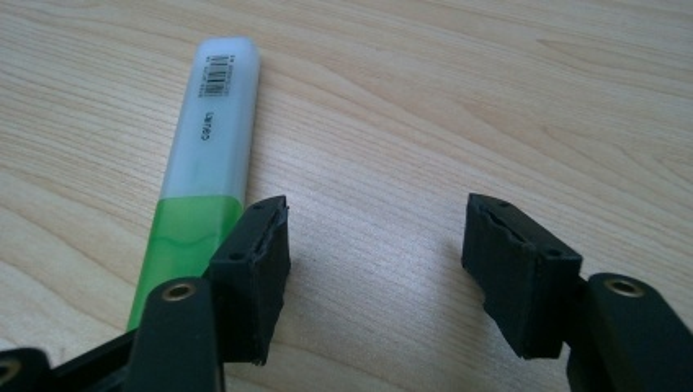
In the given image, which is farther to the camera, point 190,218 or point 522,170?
point 522,170

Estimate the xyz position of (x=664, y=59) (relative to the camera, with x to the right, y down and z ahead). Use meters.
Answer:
(0.145, -0.062, 0.160)

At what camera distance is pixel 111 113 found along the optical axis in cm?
14.3

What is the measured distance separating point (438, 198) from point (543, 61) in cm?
9.2

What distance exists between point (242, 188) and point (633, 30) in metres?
0.198

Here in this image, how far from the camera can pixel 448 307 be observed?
103 millimetres

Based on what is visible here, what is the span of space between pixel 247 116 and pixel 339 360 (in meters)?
0.087

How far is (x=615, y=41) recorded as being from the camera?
0.548 ft

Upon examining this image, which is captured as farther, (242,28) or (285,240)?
(242,28)

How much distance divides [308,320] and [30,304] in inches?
3.20

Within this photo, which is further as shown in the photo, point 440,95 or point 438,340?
point 440,95

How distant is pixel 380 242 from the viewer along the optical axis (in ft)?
0.374

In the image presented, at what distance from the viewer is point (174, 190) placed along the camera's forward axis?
107 mm

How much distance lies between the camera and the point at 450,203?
0.121m

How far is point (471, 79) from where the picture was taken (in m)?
0.153

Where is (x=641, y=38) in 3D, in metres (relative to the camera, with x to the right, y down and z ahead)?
(0.141, -0.075, 0.168)

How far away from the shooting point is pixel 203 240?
0.098 metres

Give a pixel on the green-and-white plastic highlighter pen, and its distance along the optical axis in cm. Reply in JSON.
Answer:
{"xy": [203, 164], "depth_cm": 11.2}
